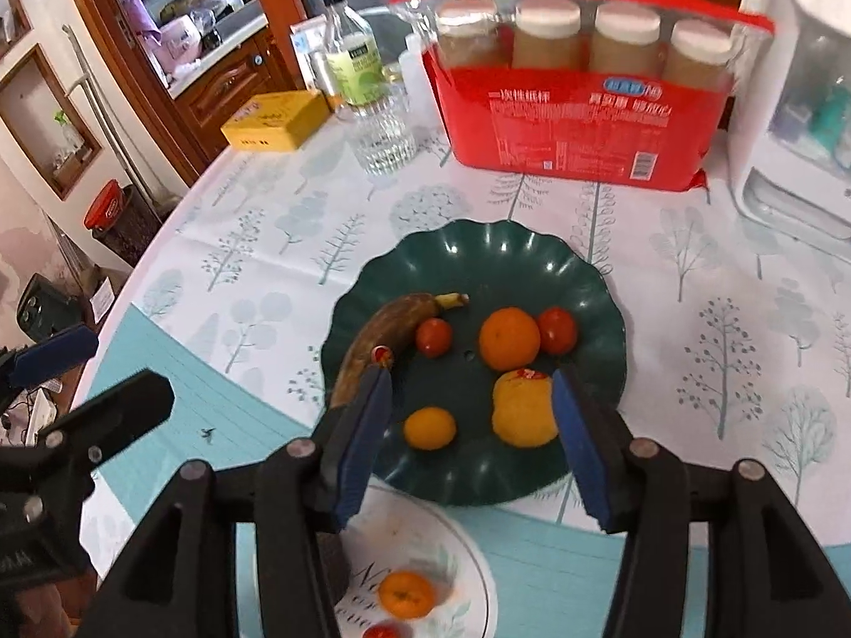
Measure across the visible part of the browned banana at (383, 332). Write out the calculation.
True size ≈ 3.6 cm
Edges: (371, 318), (400, 352)
Size in the image = √((400 - 371)² + (352 - 318)²) = 45 px
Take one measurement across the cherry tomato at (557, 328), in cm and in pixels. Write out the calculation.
True size ≈ 3.7 cm
Edges: (554, 307), (561, 354)
Size in the image = √((561 - 554)² + (354 - 307)²) = 48 px
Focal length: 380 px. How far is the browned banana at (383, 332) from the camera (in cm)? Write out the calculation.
Depth = focal length × true size / size in the image = 380 × 3.6 / 45 = 30.4 cm
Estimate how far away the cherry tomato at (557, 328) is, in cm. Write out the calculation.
Depth = focal length × true size / size in the image = 380 × 3.7 / 48 = 29.3 cm
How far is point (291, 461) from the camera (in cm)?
7.0
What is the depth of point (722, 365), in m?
0.268
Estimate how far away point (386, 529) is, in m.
0.238
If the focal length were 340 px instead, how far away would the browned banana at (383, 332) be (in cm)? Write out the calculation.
Depth = focal length × true size / size in the image = 340 × 3.6 / 45 = 27.2 cm
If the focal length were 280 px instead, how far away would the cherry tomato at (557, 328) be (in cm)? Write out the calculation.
Depth = focal length × true size / size in the image = 280 × 3.7 / 48 = 21.6 cm
